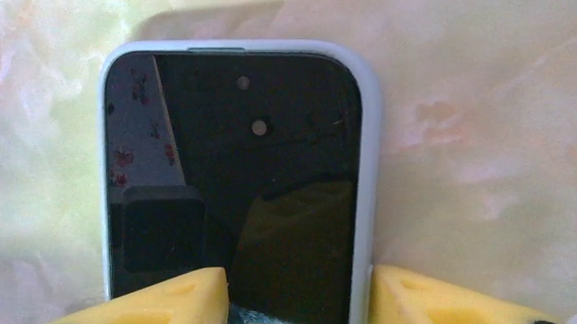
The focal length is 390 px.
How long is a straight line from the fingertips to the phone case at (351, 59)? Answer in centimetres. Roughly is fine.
5 centimetres
